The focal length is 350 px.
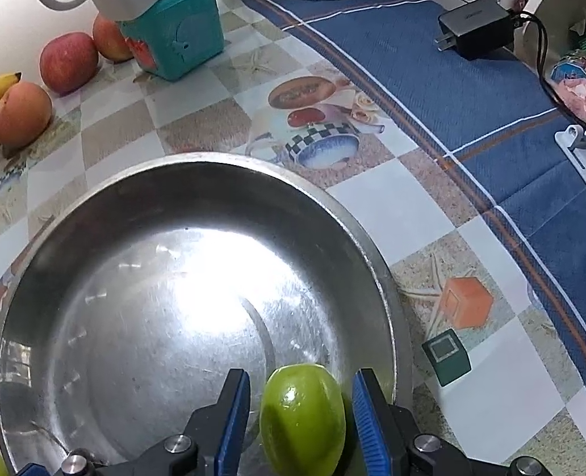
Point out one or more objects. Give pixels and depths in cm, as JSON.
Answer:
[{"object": "green fruit", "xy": [302, 427], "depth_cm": 11.7}]

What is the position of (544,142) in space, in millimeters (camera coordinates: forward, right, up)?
(222, 202, 87)

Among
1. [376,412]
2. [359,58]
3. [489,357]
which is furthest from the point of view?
[359,58]

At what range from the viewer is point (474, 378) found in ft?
0.485

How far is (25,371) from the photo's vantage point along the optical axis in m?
0.155

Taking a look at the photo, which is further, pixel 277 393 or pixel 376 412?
pixel 277 393

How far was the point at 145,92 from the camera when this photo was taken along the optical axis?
0.288 m

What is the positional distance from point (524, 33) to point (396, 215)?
0.300 meters

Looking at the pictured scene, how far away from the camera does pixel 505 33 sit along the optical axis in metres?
0.247

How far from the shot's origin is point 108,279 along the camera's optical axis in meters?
0.196

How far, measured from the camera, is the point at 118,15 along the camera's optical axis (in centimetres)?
20.9

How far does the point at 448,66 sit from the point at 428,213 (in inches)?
6.89

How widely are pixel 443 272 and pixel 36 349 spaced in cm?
24.9

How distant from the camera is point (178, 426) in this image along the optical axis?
15.2cm

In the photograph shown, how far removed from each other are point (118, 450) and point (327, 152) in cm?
22.1

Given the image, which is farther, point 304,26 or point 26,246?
point 304,26

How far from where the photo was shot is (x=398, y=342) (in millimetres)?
132

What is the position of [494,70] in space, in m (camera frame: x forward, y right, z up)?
(0.269, 0.190, 0.171)
